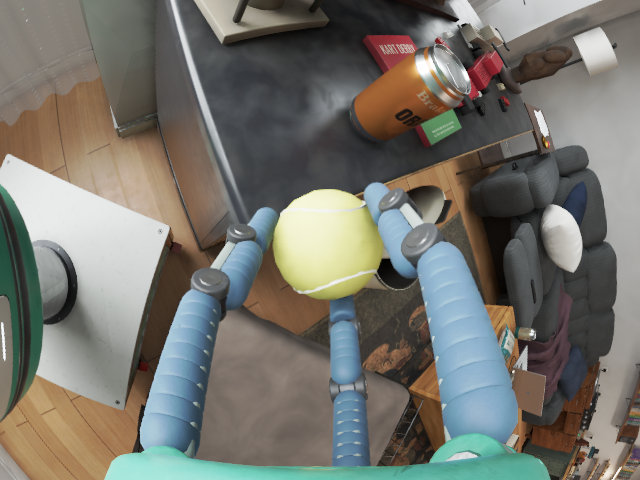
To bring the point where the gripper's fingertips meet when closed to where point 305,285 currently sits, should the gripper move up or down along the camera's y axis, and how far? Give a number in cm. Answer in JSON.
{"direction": "down", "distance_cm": 2.1}

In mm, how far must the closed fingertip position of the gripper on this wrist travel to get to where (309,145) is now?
123

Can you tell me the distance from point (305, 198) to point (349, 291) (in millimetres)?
56

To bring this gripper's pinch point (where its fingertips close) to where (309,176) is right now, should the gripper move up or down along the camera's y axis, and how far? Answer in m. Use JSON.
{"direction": "up", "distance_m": 0.060}

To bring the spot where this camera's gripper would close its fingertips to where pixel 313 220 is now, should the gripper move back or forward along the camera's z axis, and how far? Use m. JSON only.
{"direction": "back", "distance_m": 0.030}

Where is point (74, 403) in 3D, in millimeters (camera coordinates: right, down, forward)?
(-886, 590, 594)

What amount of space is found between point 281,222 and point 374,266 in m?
0.06

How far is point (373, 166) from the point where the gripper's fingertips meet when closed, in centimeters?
15.1

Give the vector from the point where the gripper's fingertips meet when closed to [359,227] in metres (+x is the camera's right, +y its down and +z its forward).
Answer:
(0.015, -0.009, -0.029)

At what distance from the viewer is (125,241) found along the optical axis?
1.714 feet

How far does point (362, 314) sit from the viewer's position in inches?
46.78

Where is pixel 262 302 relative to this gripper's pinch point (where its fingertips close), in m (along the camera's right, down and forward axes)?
(-0.216, 0.227, 0.822)

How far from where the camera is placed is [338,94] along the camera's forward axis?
0.27 metres

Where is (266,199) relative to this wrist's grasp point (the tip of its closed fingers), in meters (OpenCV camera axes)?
(-0.049, -0.036, 0.059)

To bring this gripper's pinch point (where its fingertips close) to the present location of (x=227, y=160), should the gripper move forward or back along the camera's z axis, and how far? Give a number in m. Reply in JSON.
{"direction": "forward", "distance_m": 0.045}

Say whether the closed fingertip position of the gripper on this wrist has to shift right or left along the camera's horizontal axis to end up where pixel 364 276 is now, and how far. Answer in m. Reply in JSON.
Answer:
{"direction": "right", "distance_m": 0.019}

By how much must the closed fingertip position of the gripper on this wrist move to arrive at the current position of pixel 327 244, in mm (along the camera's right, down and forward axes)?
(-1, 0, -34)

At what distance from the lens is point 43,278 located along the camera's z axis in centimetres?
32.1

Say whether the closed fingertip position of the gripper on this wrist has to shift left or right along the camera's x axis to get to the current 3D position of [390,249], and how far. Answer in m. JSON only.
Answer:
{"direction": "right", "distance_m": 0.021}

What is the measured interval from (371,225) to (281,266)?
53 millimetres
